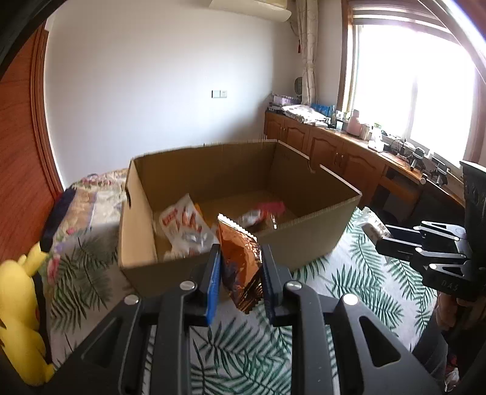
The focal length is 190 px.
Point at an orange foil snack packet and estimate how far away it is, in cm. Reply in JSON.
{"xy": [240, 249], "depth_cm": 10.7}
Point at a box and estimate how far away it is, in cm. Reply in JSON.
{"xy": [227, 179], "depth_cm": 39.2}
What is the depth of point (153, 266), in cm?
12.6
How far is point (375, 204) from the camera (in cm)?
117.5
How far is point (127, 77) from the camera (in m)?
1.223
